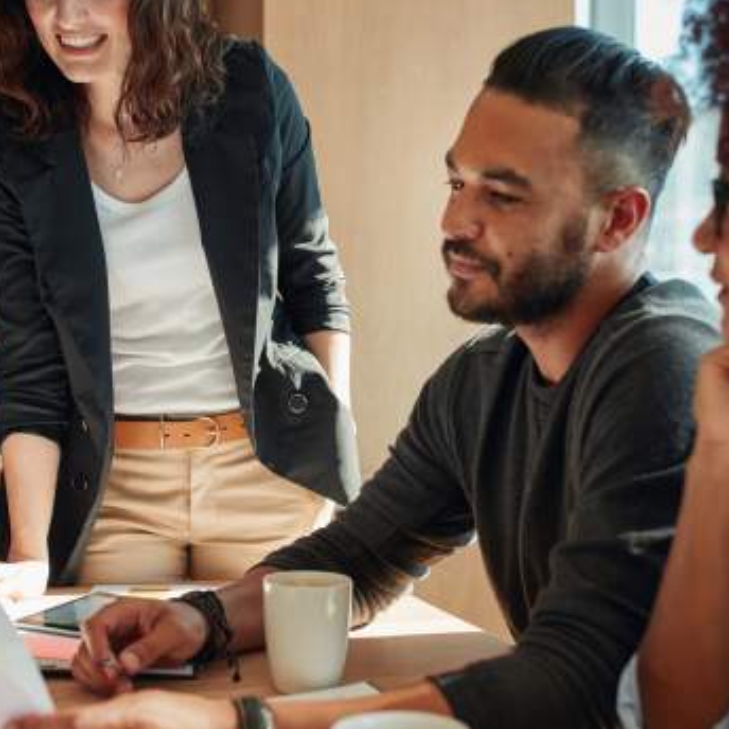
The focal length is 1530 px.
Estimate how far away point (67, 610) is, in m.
1.585
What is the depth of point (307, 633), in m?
1.377
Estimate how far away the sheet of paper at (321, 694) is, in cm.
134.5
